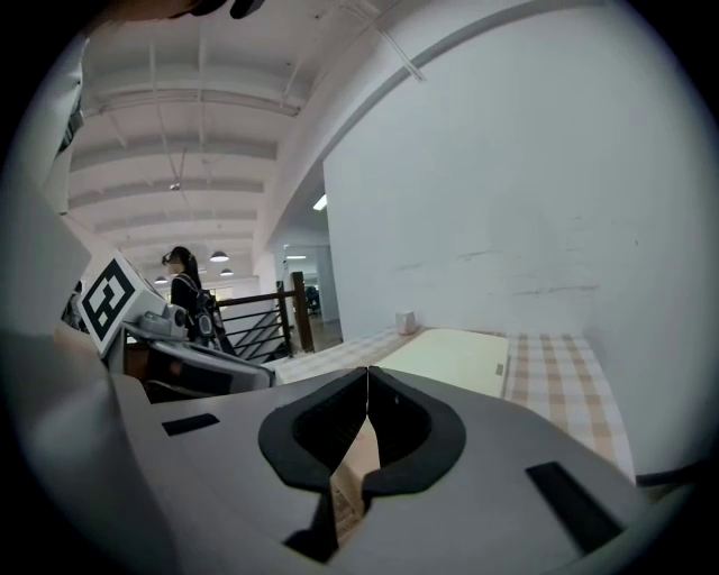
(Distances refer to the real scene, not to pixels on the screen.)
| dist point (465,213) to point (306,261) | 434.3 centimeters |
| farthest of point (282,175) and point (322,263) | Point (322,263) |
| direct distance point (352,332)–point (456,257) | 81.6 centimeters |
